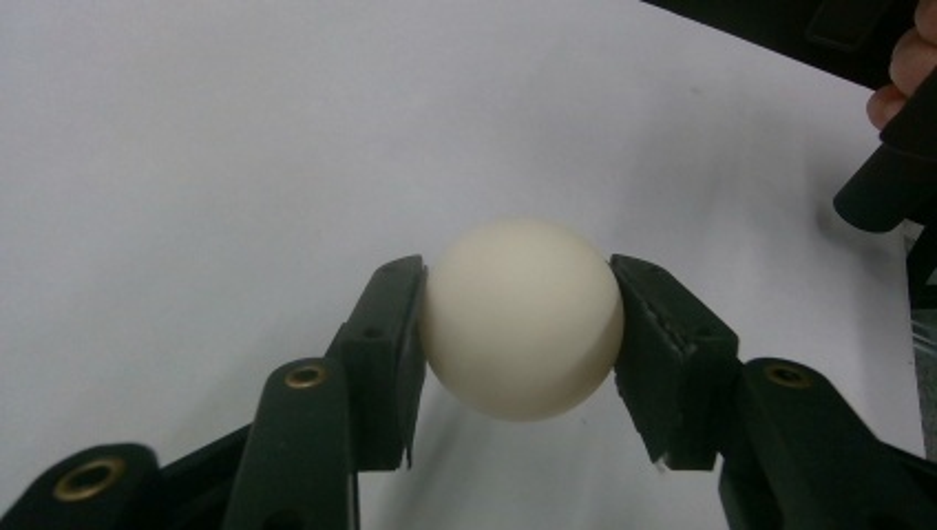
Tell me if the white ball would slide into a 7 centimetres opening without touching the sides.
Yes.
